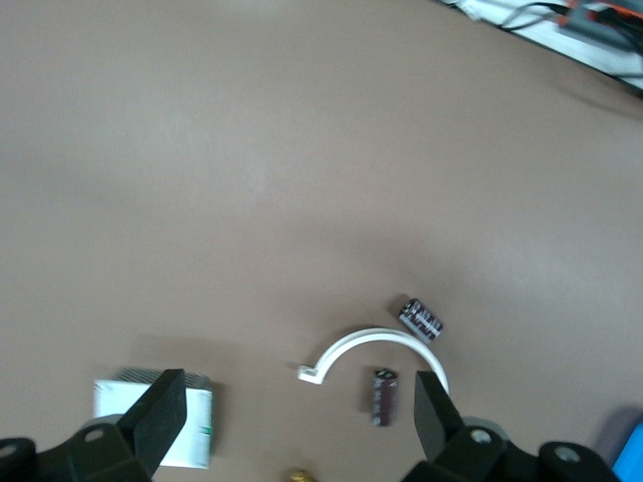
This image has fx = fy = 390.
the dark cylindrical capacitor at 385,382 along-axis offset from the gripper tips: 28.7 cm.
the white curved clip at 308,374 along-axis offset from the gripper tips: 29.8 cm.
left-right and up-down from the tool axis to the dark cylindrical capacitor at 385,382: 8.2 cm right; 12.6 cm down.
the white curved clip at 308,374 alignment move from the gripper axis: 0.9 cm left; 12.1 cm down.
